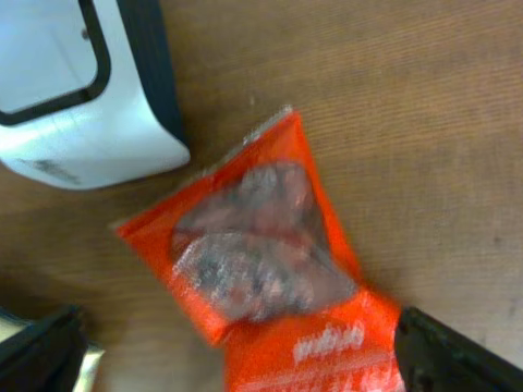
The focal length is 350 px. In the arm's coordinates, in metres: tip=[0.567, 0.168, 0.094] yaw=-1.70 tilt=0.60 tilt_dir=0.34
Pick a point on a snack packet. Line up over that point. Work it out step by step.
Snack packet: pixel (245, 286)
Where the gripper would land: (286, 283)
Offset right in the image ≈ -0.020 m
Offset up in the image ≈ -0.003 m
Image right, in the arm's axes = (cos(yaw), sin(yaw)) = (cos(-1.70), sin(-1.70)) = (-0.129, -0.992)
Image up, in the arm's axes = (-sin(yaw), cos(yaw)) = (0.992, -0.129)
Move = offset right * image right + offset up * image up = -0.020 * (-0.129, -0.992) + (-0.003) * (0.992, -0.129) = (0.000, 0.020) m
New position = tip + move = (0.567, 0.168) + (0.000, 0.020) = (0.567, 0.188) m
Distance to move = sqrt(0.000^2 + 0.020^2) = 0.02000 m
Lined up before the move (within 0.02 m)? 0.02000 >= 0.02, so no
